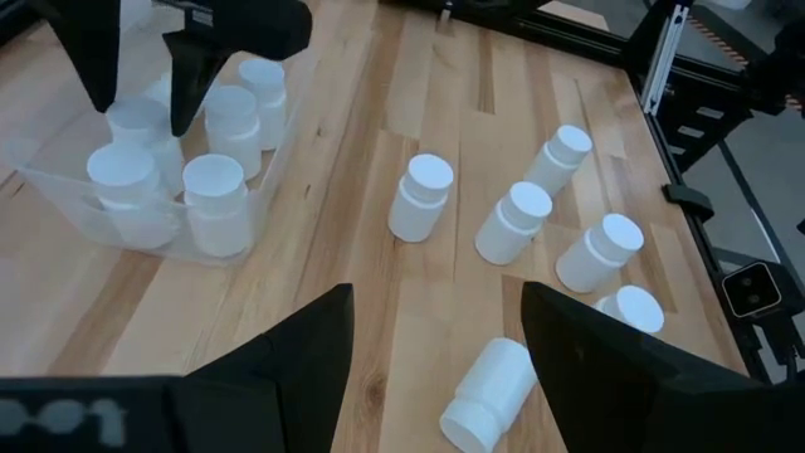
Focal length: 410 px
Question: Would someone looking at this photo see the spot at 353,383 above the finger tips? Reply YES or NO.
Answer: NO

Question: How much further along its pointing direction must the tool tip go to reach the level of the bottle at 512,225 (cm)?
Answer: 20.8

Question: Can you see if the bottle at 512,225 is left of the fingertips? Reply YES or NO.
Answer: NO

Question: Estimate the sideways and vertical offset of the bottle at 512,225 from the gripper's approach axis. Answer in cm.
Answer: right 7.4, then down 5.1

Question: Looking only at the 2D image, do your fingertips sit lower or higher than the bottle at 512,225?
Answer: lower

